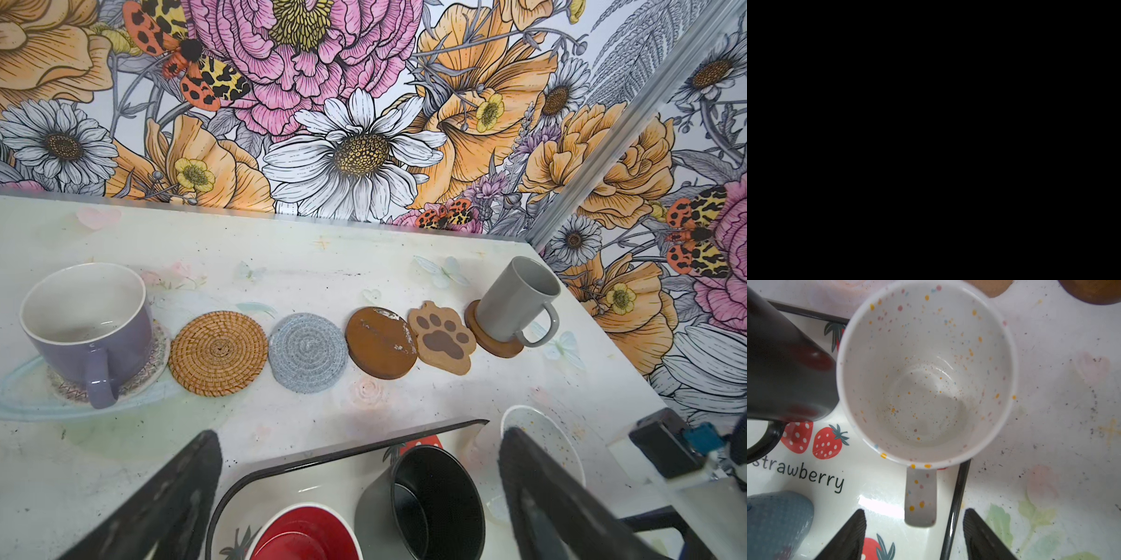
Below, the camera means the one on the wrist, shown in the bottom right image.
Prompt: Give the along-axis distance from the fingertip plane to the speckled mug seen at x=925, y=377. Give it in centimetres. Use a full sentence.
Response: The approach-axis offset between the TCP and the speckled mug seen at x=925, y=377 is 10.9 centimetres.

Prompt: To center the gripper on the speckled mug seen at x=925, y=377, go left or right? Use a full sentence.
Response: With the gripper as reference, the speckled mug seen at x=925, y=377 sits to the right.

